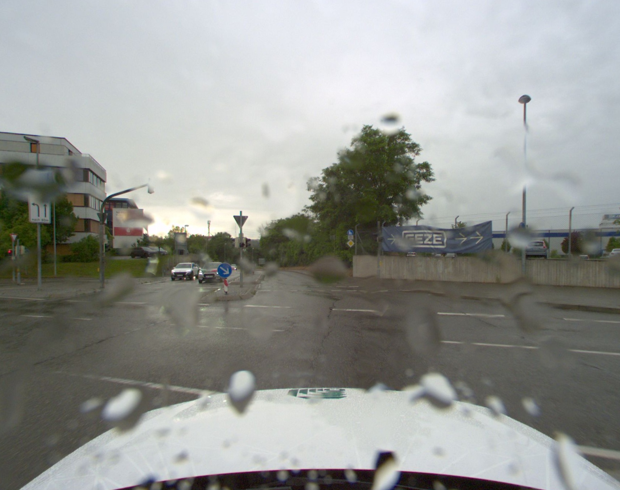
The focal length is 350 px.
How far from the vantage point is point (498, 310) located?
9492 mm

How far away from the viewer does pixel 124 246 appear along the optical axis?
251 feet

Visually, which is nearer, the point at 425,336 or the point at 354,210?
the point at 425,336

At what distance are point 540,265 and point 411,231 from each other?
6940mm

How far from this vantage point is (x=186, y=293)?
16.4m

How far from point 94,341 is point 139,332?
977mm

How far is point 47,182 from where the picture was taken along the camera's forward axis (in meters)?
38.6

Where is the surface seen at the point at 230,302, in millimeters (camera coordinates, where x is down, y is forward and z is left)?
(1975, 12245, 2728)

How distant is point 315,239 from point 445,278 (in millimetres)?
30819

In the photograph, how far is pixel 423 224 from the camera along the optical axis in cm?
1976

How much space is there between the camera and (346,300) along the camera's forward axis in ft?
40.2

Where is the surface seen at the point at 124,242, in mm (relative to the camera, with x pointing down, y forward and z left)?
(-388, 76542, 39999)

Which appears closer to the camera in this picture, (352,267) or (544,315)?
(544,315)

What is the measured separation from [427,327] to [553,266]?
1029 centimetres

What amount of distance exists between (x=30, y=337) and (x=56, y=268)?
34714 millimetres

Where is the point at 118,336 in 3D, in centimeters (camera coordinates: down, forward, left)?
(190, 736, 400)

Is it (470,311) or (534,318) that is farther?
(470,311)

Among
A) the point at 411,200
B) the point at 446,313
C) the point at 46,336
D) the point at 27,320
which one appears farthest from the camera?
the point at 411,200

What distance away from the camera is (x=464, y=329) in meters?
7.13

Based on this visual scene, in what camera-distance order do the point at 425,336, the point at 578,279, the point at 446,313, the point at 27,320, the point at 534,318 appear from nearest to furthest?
the point at 425,336, the point at 534,318, the point at 446,313, the point at 27,320, the point at 578,279

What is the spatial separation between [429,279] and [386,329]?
13.0 m

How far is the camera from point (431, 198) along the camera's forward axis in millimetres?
24945

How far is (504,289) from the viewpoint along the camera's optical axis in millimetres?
13594
